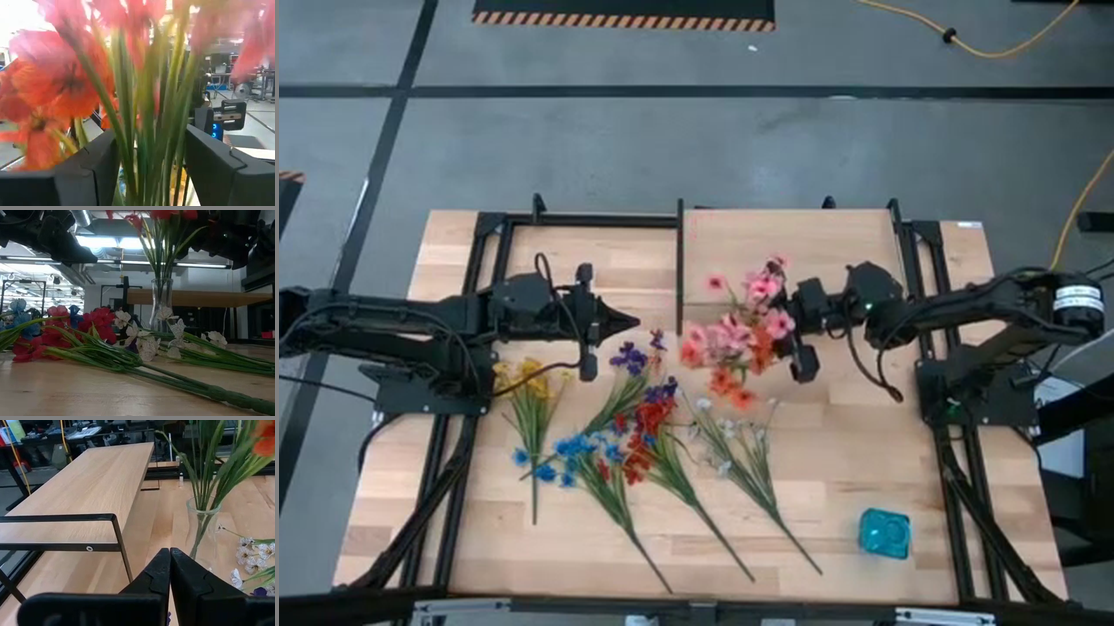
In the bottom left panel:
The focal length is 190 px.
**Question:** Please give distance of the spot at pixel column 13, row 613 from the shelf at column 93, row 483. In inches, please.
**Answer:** 10.3 inches or so.

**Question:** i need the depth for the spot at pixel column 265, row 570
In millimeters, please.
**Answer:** The camera is 296 millimeters from the spot at pixel column 265, row 570.

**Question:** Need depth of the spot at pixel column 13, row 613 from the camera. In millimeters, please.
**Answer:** 322 millimeters from the camera.

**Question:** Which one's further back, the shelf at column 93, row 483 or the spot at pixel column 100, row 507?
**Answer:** Looks like the shelf at column 93, row 483.

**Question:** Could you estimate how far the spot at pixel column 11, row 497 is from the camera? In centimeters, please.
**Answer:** Close to 270.6 centimeters.

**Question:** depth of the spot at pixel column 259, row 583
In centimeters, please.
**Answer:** 28.5 centimeters from the camera.

